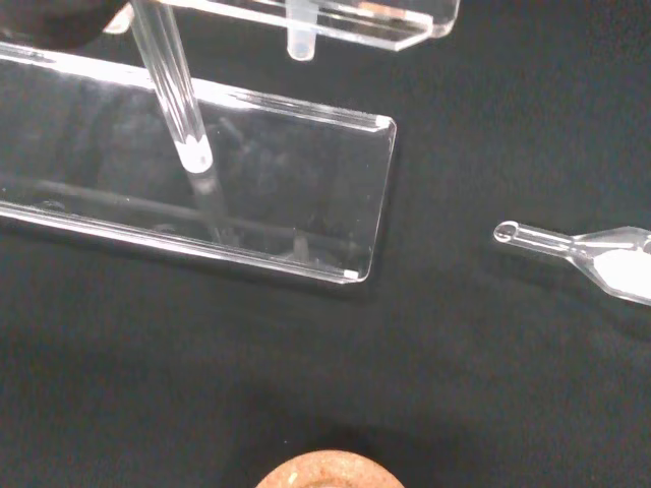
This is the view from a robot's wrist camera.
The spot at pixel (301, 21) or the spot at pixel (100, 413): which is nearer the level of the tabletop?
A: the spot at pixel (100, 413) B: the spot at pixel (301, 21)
A
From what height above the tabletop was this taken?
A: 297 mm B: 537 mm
A
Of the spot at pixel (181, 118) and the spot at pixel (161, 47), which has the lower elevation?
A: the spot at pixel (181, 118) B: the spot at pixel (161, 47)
A
